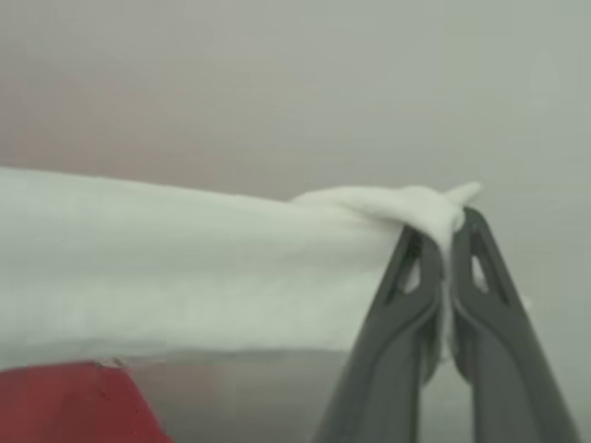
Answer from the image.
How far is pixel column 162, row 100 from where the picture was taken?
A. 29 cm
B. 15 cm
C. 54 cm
A. 29 cm
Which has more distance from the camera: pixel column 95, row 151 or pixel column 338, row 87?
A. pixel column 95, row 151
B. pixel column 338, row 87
A. pixel column 95, row 151
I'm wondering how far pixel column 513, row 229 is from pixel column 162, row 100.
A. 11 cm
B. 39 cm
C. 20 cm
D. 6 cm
C. 20 cm
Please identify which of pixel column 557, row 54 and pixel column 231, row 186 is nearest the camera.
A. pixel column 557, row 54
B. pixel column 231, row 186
A. pixel column 557, row 54
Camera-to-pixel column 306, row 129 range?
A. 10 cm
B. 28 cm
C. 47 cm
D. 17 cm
B. 28 cm
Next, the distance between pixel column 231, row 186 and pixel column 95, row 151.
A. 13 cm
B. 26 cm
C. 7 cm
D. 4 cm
C. 7 cm
